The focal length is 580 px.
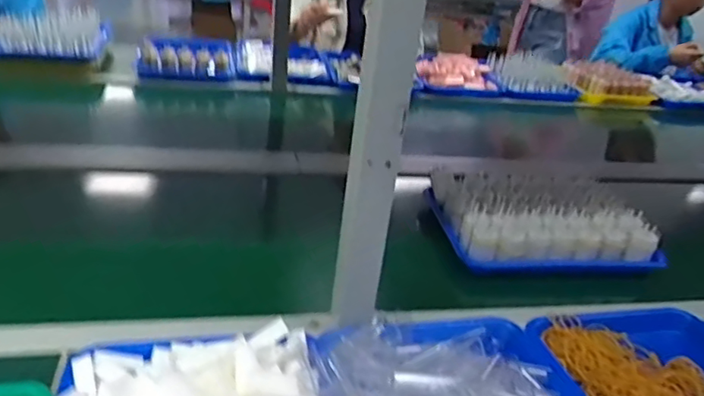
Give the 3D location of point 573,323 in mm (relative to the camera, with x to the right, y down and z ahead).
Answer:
(269, 153, 700)

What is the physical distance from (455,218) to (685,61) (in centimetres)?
166.1

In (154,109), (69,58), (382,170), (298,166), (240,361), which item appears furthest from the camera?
(154,109)

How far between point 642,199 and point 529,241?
2.023ft

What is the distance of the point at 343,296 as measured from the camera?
65.5 centimetres

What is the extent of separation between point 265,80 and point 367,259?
883 millimetres

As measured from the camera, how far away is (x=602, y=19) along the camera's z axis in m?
2.203

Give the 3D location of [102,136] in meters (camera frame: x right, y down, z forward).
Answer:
(-0.761, -0.186, 1.754)

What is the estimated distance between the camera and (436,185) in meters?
0.970

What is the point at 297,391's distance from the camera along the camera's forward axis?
47.8 cm

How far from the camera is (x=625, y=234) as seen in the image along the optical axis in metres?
0.871

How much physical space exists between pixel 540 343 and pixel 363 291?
0.205 metres

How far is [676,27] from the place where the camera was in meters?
2.284

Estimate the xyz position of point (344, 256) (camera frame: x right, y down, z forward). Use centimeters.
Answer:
(-0.8, 6.4, 63.9)

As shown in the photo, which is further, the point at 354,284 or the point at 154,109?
the point at 154,109

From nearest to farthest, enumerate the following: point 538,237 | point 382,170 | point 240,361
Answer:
point 240,361, point 382,170, point 538,237

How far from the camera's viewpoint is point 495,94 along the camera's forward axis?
5.191 ft

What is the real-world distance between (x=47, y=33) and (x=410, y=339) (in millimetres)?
1147

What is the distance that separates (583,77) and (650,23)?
0.759m

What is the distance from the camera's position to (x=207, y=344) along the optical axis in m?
0.559

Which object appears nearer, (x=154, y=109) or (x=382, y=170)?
(x=382, y=170)

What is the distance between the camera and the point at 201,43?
1.359 m
